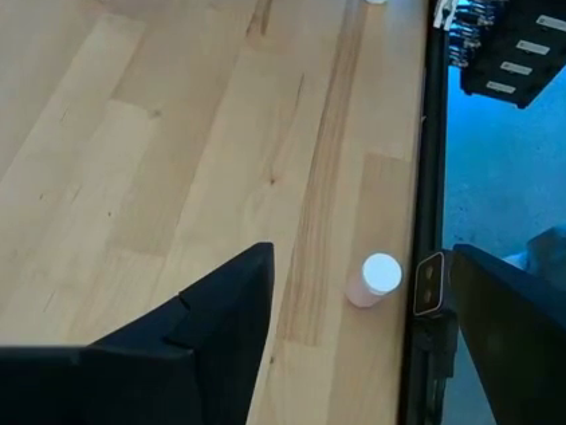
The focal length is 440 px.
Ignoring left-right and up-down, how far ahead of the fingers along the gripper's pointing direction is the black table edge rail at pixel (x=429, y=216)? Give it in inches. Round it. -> 10 in or so.
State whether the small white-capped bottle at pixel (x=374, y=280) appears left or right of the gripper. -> Should be right.
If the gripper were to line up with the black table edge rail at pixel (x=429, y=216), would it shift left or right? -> For the black table edge rail at pixel (x=429, y=216), it's right.
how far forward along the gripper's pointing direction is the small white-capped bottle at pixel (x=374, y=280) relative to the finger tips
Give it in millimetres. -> 153 mm ahead.
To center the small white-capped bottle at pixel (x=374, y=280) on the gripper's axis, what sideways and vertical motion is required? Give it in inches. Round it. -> To center the small white-capped bottle at pixel (x=374, y=280) on the tool axis, the gripper moves 1 in to the right and 4 in down.
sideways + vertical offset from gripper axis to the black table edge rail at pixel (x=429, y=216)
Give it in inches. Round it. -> In the gripper's frame, pointing the fingers straight at the black table edge rail at pixel (x=429, y=216) calls for a shift of 3 in to the right and 4 in down.
